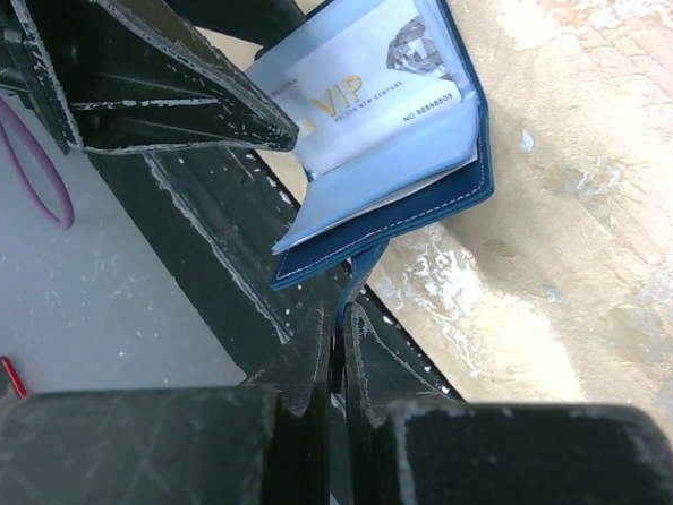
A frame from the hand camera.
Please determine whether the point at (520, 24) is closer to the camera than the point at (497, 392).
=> yes
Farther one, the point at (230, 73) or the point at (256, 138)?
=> point at (256, 138)
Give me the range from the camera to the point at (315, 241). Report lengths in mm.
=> 180
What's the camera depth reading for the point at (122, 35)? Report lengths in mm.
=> 137
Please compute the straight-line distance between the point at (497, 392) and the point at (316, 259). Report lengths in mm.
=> 123
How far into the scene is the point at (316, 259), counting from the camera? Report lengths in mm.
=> 170
